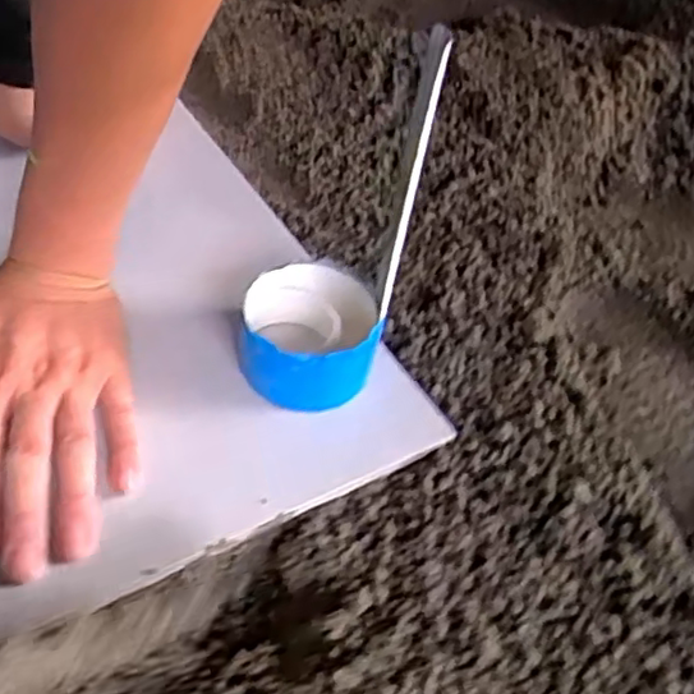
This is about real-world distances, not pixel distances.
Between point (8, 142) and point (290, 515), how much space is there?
1.107ft

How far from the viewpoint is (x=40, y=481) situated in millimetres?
365

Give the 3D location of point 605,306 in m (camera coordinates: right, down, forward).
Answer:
(0.174, -0.029, 0.573)

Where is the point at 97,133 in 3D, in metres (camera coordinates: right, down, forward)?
(-0.112, -0.096, 0.346)

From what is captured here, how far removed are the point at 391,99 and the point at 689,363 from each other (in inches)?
11.51

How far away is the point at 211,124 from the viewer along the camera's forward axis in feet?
2.01

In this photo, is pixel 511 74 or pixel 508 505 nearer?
pixel 508 505

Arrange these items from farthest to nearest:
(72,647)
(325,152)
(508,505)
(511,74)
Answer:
(511,74) → (325,152) → (508,505) → (72,647)

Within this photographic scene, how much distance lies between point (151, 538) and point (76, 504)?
0.04m

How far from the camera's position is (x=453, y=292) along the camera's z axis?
1.649 feet

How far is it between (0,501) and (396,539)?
0.615 feet

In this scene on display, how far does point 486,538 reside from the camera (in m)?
0.41

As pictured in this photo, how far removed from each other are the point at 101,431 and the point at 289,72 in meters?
0.39

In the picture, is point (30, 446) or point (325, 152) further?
point (325, 152)

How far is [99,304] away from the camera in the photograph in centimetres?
42.4

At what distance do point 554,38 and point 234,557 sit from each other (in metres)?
0.54

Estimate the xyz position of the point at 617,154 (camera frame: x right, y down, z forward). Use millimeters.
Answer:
(213, -154, 659)

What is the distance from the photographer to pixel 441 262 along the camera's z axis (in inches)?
20.55

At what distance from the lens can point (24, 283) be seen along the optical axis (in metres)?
0.41

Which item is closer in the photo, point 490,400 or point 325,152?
point 490,400

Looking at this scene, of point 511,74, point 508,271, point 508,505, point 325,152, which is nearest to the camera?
point 508,505

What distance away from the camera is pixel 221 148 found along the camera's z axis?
0.59m

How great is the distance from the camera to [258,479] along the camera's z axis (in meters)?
0.40
